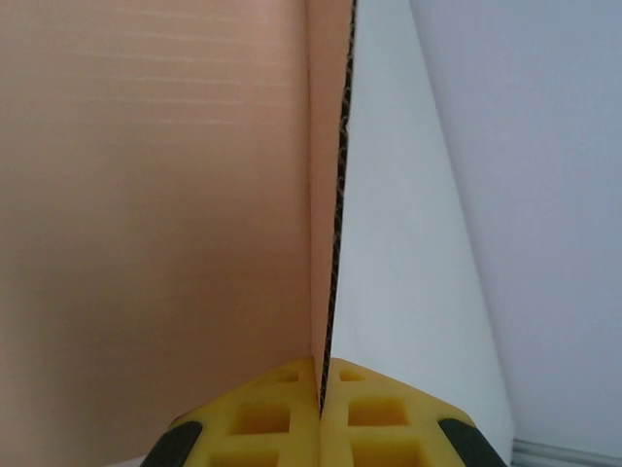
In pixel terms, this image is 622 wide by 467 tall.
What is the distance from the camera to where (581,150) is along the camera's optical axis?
391 mm

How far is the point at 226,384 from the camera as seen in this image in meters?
0.147

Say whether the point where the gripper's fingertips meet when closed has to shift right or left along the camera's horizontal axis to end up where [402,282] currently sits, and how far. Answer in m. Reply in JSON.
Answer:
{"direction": "right", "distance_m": 0.070}

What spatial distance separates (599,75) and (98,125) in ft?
1.420

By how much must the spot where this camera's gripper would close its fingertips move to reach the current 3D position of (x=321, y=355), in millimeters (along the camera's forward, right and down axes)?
(-13, 1, -10)

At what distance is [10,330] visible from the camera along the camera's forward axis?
0.098 meters

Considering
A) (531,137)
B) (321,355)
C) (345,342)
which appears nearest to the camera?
(321,355)

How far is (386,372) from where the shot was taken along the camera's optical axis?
0.261 meters

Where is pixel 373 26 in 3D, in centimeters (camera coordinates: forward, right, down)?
(31.9, 5.1, -17.4)

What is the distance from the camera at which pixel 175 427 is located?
63 mm

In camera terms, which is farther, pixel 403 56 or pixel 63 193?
pixel 403 56

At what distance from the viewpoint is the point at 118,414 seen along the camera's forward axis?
11.6 cm

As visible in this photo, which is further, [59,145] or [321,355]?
[59,145]

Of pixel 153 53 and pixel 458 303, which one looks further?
pixel 458 303

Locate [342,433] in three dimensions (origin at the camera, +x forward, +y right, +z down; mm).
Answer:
(60, 5, 32)

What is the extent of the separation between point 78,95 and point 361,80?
0.700 ft

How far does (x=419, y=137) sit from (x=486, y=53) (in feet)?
0.412

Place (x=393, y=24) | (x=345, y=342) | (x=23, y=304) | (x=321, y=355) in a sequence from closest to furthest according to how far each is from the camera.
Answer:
(x=321, y=355) → (x=23, y=304) → (x=345, y=342) → (x=393, y=24)

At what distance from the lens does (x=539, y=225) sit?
44.3cm

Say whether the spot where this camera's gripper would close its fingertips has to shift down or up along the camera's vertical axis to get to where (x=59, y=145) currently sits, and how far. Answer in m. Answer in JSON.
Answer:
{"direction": "up", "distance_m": 0.062}

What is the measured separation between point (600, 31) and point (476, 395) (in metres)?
0.391

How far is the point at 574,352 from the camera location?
484 millimetres

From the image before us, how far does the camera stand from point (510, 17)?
0.377 meters

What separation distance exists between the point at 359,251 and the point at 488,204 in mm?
287

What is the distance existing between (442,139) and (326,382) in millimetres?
428

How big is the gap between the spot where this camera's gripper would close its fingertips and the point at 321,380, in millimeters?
22

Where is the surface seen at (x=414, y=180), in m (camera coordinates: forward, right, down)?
(0.352, 0.094, -0.049)
